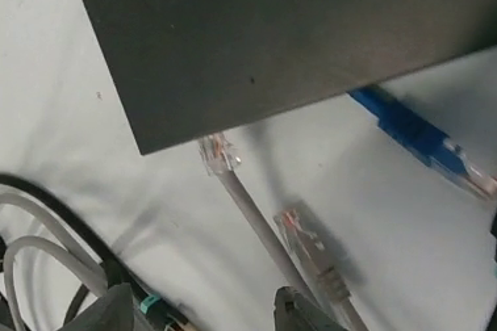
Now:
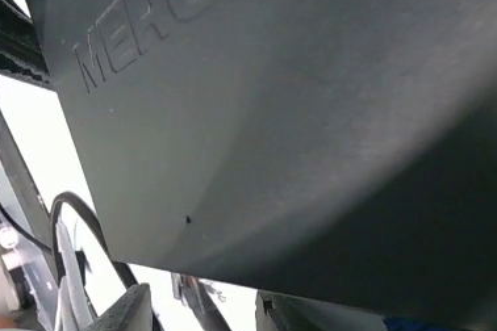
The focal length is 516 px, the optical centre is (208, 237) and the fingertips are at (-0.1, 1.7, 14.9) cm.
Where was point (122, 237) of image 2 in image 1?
[161, 122]
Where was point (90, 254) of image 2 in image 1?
[16, 233]
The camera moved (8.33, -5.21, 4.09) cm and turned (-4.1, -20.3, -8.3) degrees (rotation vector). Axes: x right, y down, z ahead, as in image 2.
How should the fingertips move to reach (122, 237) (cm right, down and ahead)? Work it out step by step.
In image 1: (161, 122)
Lens distortion: small
With the camera's turn undone = (161, 122) rotated by (4.1, 20.3, 8.3) degrees = (369, 85)
Parallax in x = 369 - 122 = 247 px
Pixels from centre = 369 - 208 = 161 px
Depth = (focal length · move right - pixels from centre · move ahead) / parallax = (516 · 8.33 - 161 · 4.09) / 247 = (4298.28 - 658.49) / 247 = 3639.79 / 247 = 14.7 cm
Right of the camera = (x - centre x) · depth / focal length = (122 - 208) · 14.7 / 516 = -2.5 cm
Down from the camera = (y - centre y) · depth / focal length = (237 - 237) · 14.7 / 516 = 0.0 cm
From the fingertips = (right, down, depth) - fingertips = (-2.5, 0.0, 14.7) - (-0.1, 1.7, 14.9) = (-2.4, -1.7, -0.2) cm
If I closed now, would that point be between the fingertips? maybe
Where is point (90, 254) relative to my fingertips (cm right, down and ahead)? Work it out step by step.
In image 1: (16, 233)
Lens distortion: small
With the camera's turn undone = (16, 233) rotated by (4.1, 20.3, 8.3) degrees = (211, 184)
Parallax in x = 211 - 90 = 121 px
Pixels from centre = 211 - 208 = 3 px
Depth = (focal length · move right - pixels from centre · move ahead) / parallax = (516 · 8.33 - 3 · 4.09) / 121 = (4298.28 - 12.27) / 121 = 4286.01 / 121 = 35.4 cm
Right of the camera = (x - centre x) · depth / focal length = (90 - 208) · 35.4 / 516 = -8.1 cm
Down from the camera = (y - centre y) · depth / focal length = (254 - 237) · 35.4 / 516 = 1.2 cm
From the fingertips = (right, down, depth) - fingertips = (-8.1, 1.2, 35.4) - (-0.1, 1.7, 14.9) = (-8.0, -0.5, 20.5) cm
If I closed now, would that point be between the fingertips? no
